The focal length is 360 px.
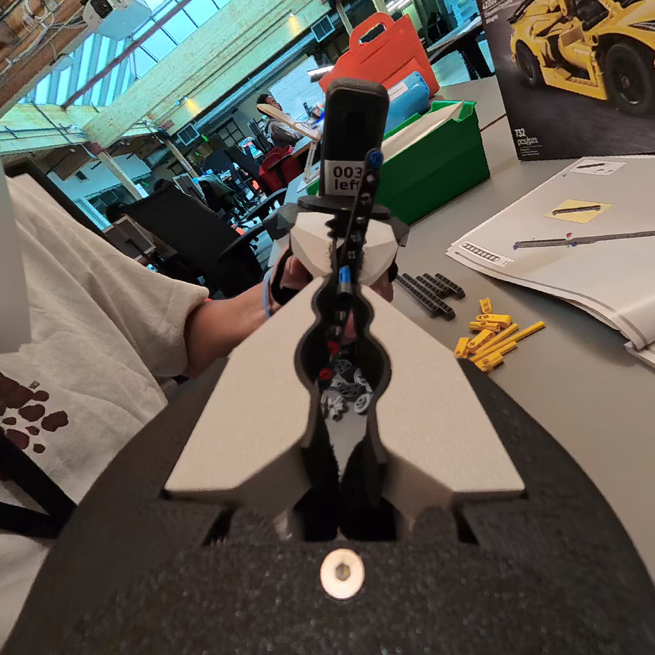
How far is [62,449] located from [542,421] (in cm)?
33.3

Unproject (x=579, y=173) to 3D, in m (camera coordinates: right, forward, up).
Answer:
(0.283, 0.382, 0.173)

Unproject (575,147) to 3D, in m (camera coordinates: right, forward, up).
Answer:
(0.291, 0.402, 0.212)

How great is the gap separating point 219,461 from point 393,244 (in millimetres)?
168

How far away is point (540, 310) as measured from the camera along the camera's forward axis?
0.899ft

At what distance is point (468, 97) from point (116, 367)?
1080mm

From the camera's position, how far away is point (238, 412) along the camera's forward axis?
0.081 metres

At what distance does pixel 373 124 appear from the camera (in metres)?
0.258

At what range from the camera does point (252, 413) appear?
8.0 centimetres

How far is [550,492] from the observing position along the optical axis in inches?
2.42

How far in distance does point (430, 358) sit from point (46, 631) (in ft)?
0.277

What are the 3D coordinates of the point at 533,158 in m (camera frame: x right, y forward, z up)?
(0.279, 0.465, 0.229)

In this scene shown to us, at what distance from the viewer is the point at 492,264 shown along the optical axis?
0.350 m

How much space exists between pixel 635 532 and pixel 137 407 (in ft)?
1.235

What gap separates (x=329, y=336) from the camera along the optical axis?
148 mm

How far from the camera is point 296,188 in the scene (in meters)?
1.530

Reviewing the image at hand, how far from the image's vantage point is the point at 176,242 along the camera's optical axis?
1.349 m

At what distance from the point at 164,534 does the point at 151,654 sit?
1.7 cm
